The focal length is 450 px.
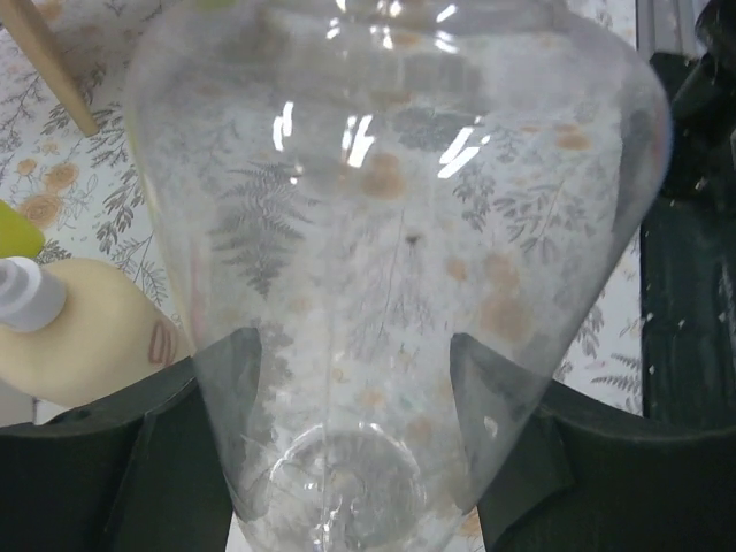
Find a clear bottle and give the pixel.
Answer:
(390, 288)

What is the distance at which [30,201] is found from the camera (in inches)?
15.83

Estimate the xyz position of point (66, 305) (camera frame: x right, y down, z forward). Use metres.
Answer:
(-0.142, 0.012, 0.216)

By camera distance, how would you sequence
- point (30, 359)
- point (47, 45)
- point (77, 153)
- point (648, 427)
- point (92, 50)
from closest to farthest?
1. point (648, 427)
2. point (30, 359)
3. point (47, 45)
4. point (77, 153)
5. point (92, 50)

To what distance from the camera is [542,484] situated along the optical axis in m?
0.07

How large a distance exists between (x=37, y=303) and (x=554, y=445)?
0.716 feet

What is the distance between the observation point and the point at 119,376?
0.785ft

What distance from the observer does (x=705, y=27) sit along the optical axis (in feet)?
1.19

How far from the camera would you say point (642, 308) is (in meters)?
0.36

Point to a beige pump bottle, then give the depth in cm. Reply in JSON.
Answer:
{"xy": [92, 332], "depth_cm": 22.1}

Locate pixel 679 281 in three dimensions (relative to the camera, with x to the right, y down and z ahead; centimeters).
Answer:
(26.9, 0.1, 37.5)

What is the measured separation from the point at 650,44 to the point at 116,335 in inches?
23.92

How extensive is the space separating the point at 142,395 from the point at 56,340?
0.16 meters

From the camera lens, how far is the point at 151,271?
37.2cm

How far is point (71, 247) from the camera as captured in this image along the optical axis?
38.1 cm

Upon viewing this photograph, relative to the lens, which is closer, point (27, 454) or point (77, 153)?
point (27, 454)

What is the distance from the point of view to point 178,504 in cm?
8.4
